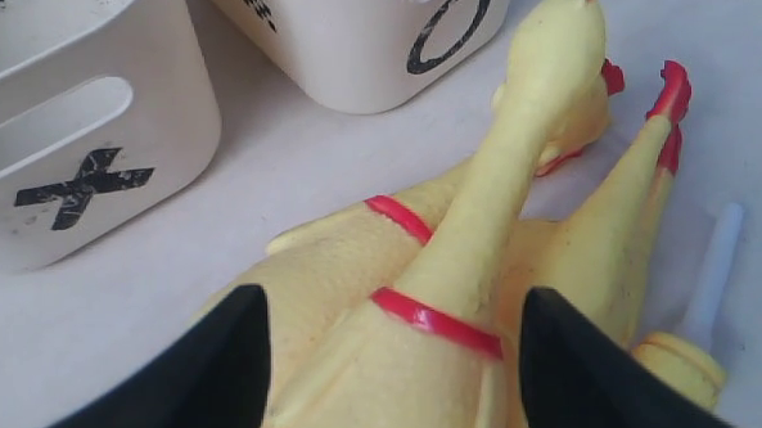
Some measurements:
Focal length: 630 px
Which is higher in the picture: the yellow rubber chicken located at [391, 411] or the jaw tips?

the jaw tips

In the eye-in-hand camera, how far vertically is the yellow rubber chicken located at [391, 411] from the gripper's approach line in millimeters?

70 down

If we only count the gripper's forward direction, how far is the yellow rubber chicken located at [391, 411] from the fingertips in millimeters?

58

